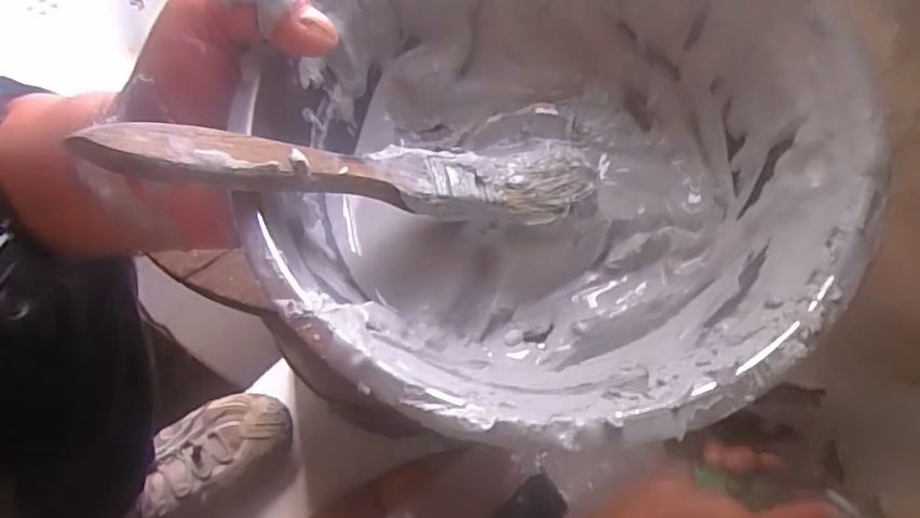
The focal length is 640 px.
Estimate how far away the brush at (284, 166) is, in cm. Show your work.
Edge pixels: (72, 152), (596, 177)
Real size across the line of sight ~ 17.5 cm
Apparent size = sqrt((596 - 72)**2 + (177 - 152)**2) = 525 px
Distance from the camera = focal length * real size / apparent size = 640 * 17.5 / 525 = 21.3 cm
